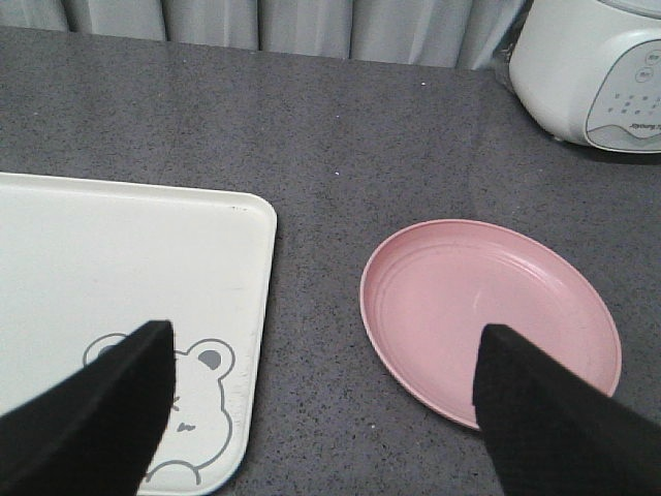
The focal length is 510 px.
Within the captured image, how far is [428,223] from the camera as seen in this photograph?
456 millimetres

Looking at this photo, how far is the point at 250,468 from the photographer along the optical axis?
323mm

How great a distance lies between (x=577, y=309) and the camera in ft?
1.358

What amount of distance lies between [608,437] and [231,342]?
0.330 metres

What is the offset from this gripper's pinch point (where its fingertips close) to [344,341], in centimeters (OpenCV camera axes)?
(1.2, 5.4, 27.3)

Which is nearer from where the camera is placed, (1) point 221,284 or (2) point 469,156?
(1) point 221,284

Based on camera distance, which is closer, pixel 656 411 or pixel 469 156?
pixel 656 411

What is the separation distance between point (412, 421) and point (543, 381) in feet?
0.934

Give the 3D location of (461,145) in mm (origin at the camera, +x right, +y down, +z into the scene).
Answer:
(156, -102, 602)

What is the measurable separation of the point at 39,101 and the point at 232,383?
0.429 m

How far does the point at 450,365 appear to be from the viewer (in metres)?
0.381

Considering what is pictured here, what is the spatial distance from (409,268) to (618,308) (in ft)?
0.600

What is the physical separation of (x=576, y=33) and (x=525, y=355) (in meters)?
0.544

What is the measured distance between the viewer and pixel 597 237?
19.96 inches

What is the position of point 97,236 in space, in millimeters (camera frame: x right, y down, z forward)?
(-197, 4, 442)

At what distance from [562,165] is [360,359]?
1.189ft

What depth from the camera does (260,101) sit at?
63.1 centimetres

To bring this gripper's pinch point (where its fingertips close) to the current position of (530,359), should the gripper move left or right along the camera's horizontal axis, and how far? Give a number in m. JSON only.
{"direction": "right", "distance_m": 0.039}

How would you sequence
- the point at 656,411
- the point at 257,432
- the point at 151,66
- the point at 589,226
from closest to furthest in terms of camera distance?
1. the point at 257,432
2. the point at 656,411
3. the point at 589,226
4. the point at 151,66

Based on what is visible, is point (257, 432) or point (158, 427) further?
point (257, 432)

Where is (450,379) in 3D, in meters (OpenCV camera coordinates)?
(0.089, 0.107, 0.372)

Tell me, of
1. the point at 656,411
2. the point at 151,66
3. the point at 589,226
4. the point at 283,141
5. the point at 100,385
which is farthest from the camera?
the point at 151,66

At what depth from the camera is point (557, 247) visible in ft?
1.607

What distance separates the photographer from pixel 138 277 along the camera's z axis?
41.5 centimetres

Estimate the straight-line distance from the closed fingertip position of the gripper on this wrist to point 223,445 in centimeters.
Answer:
24.1

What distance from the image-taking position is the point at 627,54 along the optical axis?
50.3 cm

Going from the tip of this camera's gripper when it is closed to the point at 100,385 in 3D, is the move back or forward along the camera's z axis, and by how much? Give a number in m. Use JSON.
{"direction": "back", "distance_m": 0.035}
